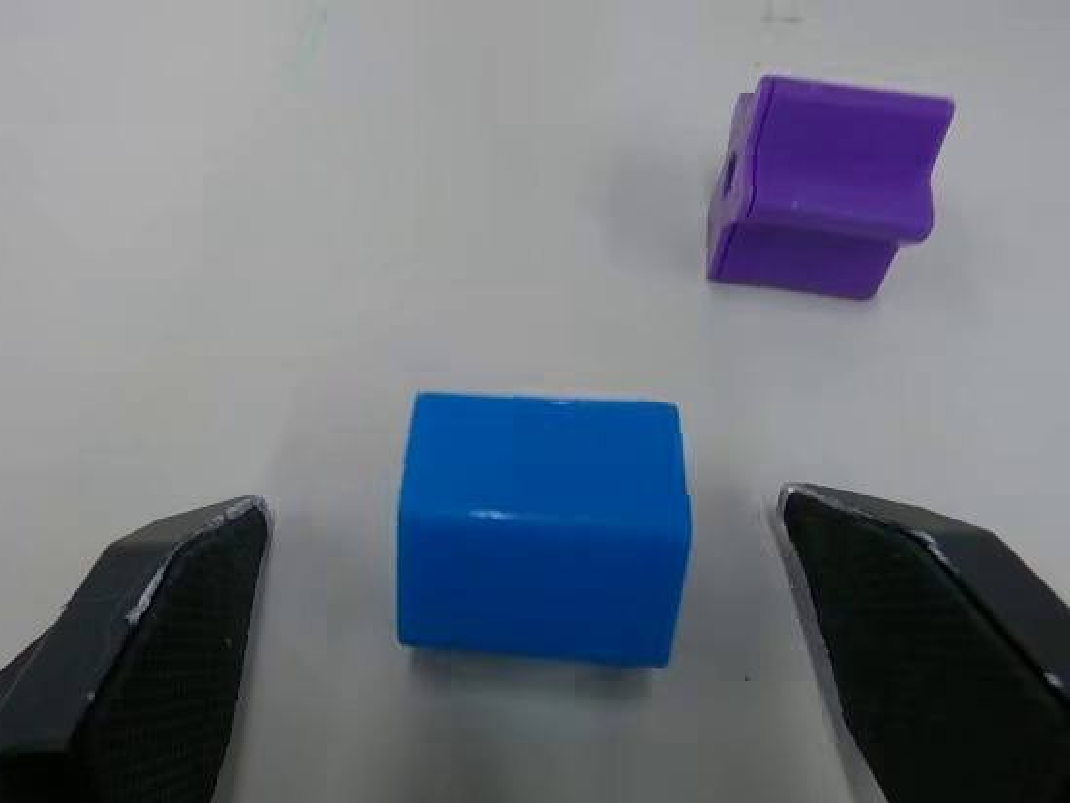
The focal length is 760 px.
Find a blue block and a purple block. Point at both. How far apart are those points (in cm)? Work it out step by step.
Blue block: at (542, 527), depth ≈ 7.8 cm
Purple block: at (827, 184), depth ≈ 11.4 cm
Gap across the image ≈ 6.8 cm
Depth gap = 11.4 - 7.8 = 3.6 cm
Distance = √(gap across the image² + depth gap²) = √(6.8² + 3.6²) = 7.7 cm
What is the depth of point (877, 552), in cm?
7.8
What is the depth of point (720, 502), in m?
0.106
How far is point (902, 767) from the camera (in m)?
0.072
